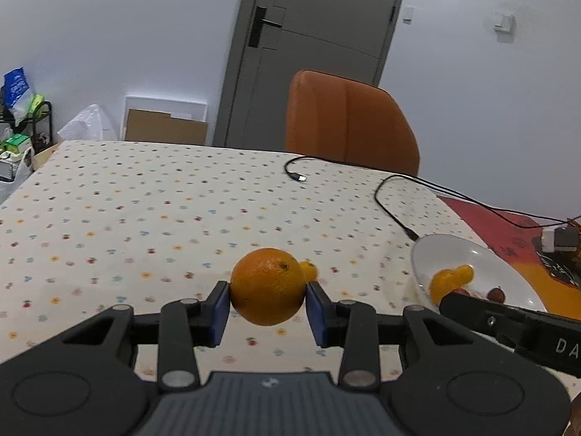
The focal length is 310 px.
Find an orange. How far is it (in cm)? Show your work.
Position in the image: (268, 287)
Edges: (248, 321), (286, 252)
Size in pixels = sqrt((286 - 248)^2 + (321 - 252)^2) = 79 px
Physical size: about 3.9 cm
Distance = focal length * physical size / size in pixels = 310 * 3.9 / 79 = 15.3 cm
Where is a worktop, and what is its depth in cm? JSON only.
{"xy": [107, 220], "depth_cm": 28.6}
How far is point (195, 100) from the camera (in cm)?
156.0
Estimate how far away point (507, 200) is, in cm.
83.5
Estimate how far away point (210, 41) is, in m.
1.40
